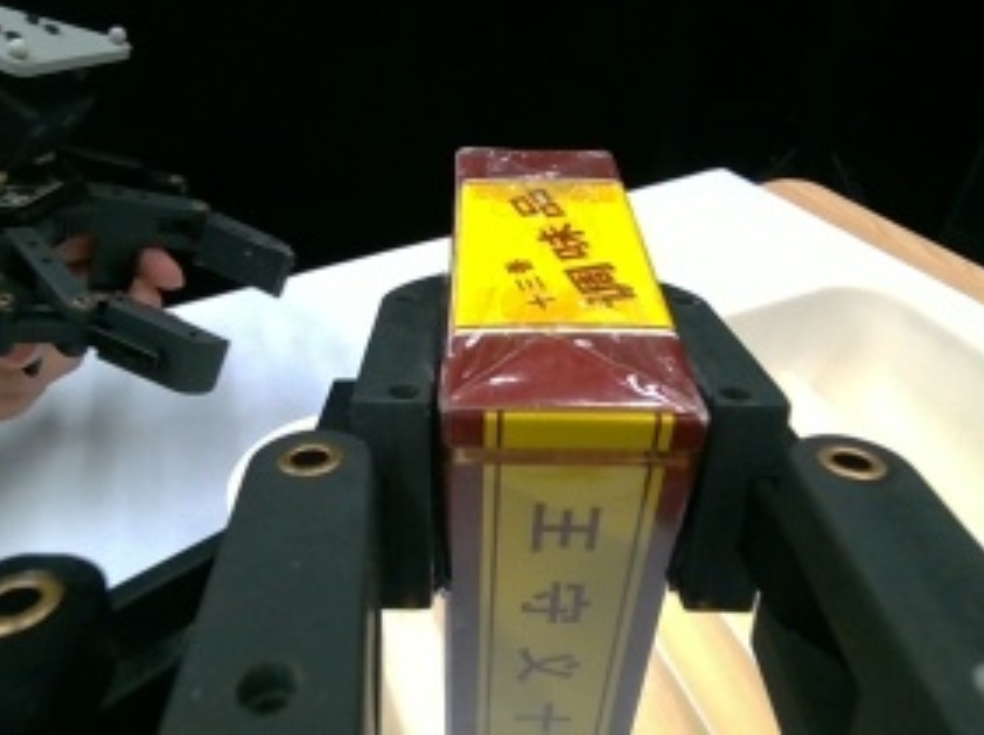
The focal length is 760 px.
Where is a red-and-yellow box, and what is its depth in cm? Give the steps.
Position in the image: (572, 407)
Edge pixels: (447, 441), (703, 435)
Size in pixels = √((703 - 447)² + (441 - 435)²) = 256 px
Actual size ≈ 2.5 cm
Distance = focal length · actual size / size in pixels = 760 · 2.5 / 256 = 7.4 cm
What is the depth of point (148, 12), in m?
0.861
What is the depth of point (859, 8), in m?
1.270
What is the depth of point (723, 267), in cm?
45.8
